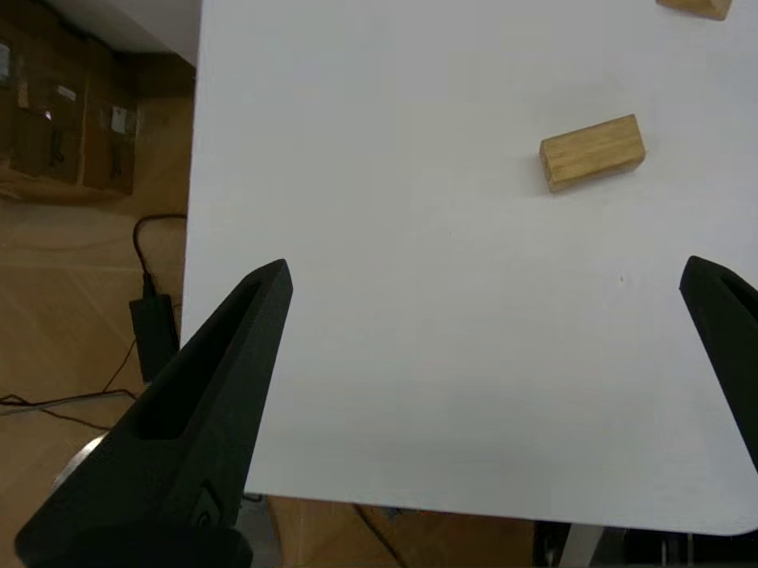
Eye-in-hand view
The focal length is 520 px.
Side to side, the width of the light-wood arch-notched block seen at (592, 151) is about 3.2 centimetres.
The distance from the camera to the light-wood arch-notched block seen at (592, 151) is 32.6 centimetres.
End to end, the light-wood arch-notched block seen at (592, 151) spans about 6.4 centimetres.
